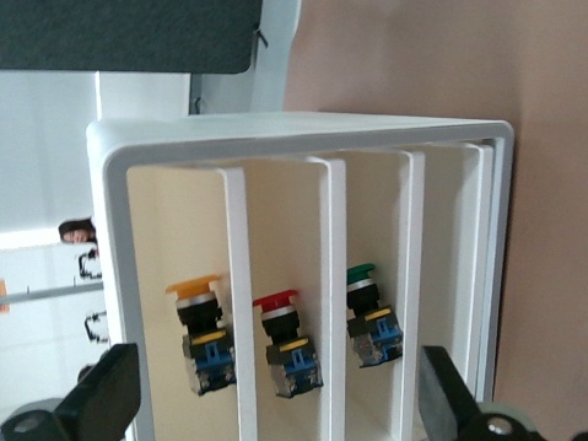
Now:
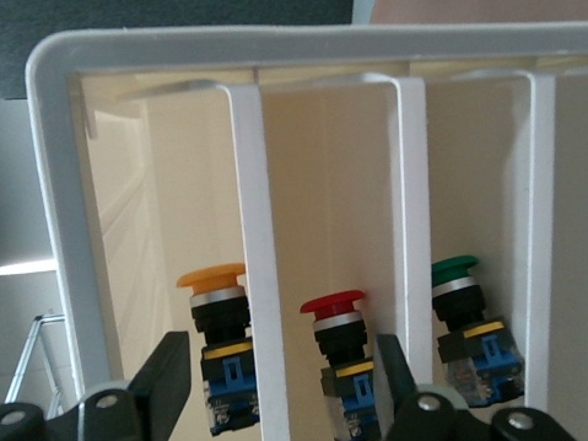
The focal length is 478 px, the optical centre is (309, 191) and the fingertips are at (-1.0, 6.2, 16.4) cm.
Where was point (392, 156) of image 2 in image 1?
[322, 204]
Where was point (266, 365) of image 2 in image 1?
[243, 346]
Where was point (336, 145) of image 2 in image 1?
[281, 189]
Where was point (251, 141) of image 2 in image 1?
[237, 204]
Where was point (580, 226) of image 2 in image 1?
[440, 242]
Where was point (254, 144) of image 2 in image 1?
[239, 205]
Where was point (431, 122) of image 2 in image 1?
[348, 184]
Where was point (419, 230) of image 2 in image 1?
[339, 255]
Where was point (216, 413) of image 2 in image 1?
[201, 380]
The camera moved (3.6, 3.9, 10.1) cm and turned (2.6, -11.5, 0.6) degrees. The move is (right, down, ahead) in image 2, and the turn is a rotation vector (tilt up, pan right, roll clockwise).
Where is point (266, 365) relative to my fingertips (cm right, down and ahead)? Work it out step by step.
Match in image 1: (243, 346)
Lens distortion: small
Without the rotation = (243, 346) rotated by (-2.6, 11.5, -0.6) degrees = (341, 369)
Shift in x = 341 − 266 = 75 px
Pixels from centre = 341 − 309 = 32 px
Depth = (focal length × move right − pixels from centre × move ahead) / shift = (478 × 3.6 − 32 × 10.1) / 75 = (1720.8 − 323.2) / 75 = 1397.6 / 75 = 18.6 cm
Right of the camera = (x − centre x) × depth / focal length = (266 − 309) × 18.6 / 478 = -1.7 cm
Down from the camera = (y − centre y) × depth / focal length = (365 − 191) × 18.6 / 478 = 6.8 cm
From the fingertips = (right, down, depth) − fingertips = (-1.7, 6.8, 18.6) − (-1.0, 6.2, 16.4) = (-0.7, 0.6, 2.2) cm
Between the fingers? no
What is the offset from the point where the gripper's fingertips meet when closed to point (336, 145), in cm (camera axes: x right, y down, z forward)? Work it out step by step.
Match in image 1: (281, 189)
Lens distortion: small
Without the rotation = (281, 189) rotated by (-2.6, 11.5, -0.6) degrees = (378, 211)
Shift in y = 211 − 145 = 66 px
Pixels from centre = 211 − 191 = 20 px
Depth = (focal length × move down − pixels from centre × move ahead) / shift = (478 × 3.9 − 20 × 10.1) / 66 = (1864.2 − 202) / 66 = 1662.2 / 66 = 25.2 cm
Right of the camera = (x − centre x) × depth / focal length = (336 − 309) × 25.2 / 478 = 1.4 cm
Down from the camera = (y − centre y) × depth / focal length = (145 − 191) × 25.2 / 478 = -2.4 cm
From the fingertips = (right, down, depth) − fingertips = (1.4, -2.4, 25.2) − (-1.0, 6.2, 16.4) = (2.4, -8.6, 8.8) cm
Between the fingers? no
